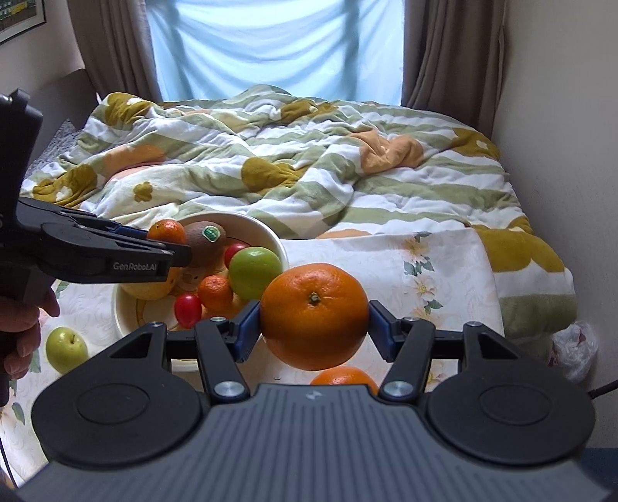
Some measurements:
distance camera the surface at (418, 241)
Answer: I'd say 13.0 inches.
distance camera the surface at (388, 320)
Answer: I'd say 4.1 inches.
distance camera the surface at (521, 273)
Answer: I'd say 15.4 inches.
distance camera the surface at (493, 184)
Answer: I'd say 26.3 inches.
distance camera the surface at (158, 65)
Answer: I'd say 46.2 inches.
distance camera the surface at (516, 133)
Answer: I'd say 32.6 inches.
